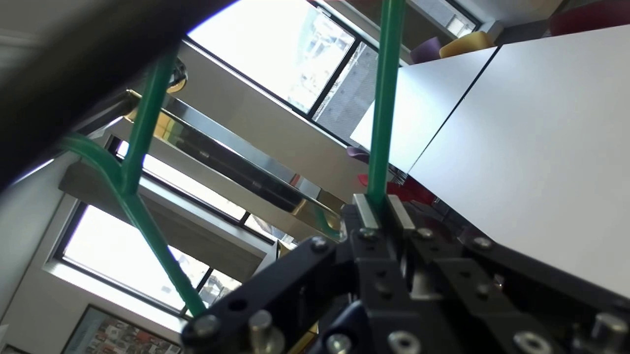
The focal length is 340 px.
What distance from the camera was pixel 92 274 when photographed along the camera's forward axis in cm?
364.1

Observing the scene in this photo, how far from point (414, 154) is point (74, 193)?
3.060m

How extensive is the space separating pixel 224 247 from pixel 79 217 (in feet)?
4.979

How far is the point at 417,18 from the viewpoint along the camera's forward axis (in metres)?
3.386

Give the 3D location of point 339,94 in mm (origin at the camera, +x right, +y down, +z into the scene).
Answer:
(305, -843, 3438)

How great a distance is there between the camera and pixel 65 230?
3430 millimetres

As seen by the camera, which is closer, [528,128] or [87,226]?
[528,128]

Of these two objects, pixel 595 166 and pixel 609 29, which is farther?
pixel 609 29

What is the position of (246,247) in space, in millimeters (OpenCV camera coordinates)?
(-652, 730, 3480)

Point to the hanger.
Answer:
(386, 99)

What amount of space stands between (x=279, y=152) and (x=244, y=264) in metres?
1.235

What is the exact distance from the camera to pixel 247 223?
374.3cm

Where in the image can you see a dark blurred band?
(94, 73)

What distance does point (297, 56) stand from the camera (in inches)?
130.69

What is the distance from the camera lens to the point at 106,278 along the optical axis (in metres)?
3.666

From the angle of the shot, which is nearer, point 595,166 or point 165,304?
point 595,166

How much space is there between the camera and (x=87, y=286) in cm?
351.9

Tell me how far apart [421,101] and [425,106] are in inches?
3.64

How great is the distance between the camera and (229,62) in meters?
3.254
